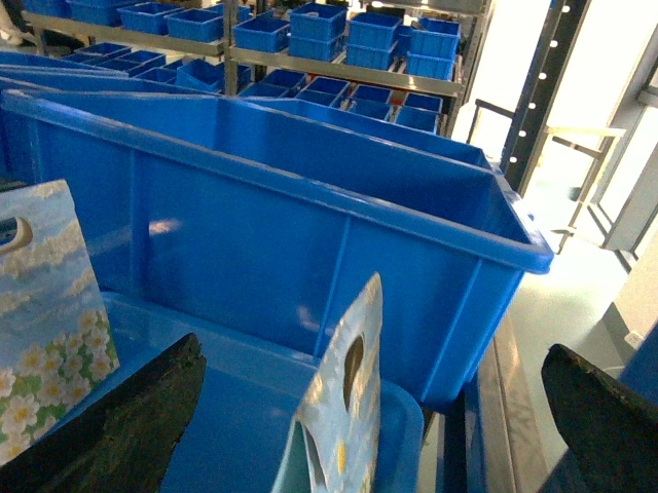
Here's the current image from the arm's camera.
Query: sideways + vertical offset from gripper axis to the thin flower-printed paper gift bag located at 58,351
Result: Shift 7.9 inches left and 4.9 inches down.
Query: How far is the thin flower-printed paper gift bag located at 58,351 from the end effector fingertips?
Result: My estimate: 10.5 inches.
